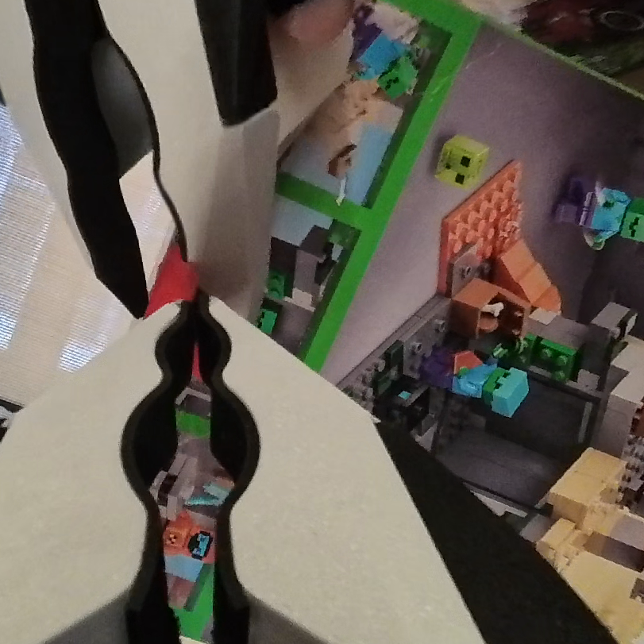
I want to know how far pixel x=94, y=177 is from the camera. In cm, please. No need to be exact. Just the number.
16
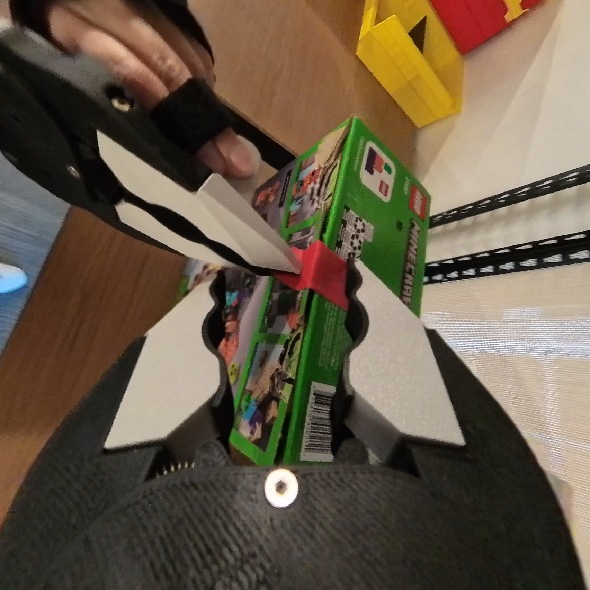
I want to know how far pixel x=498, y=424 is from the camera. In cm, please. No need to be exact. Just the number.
7
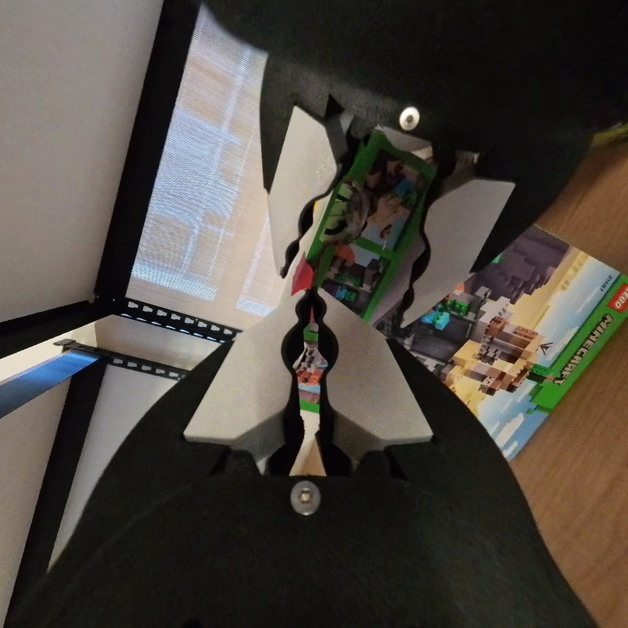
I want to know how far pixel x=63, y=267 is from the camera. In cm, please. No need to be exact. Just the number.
44
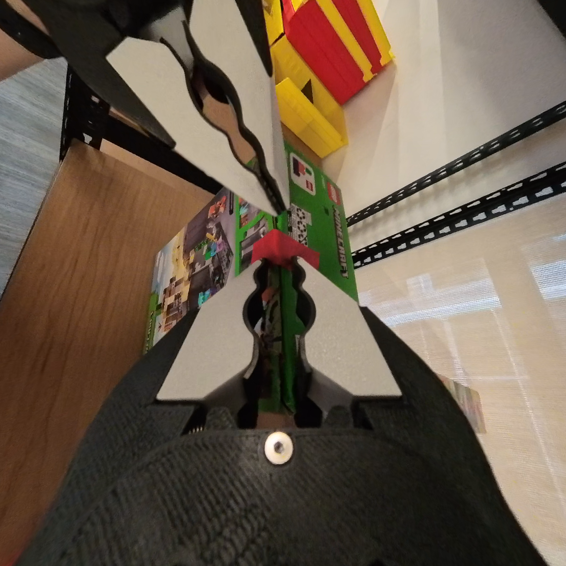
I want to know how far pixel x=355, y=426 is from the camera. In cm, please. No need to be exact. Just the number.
6
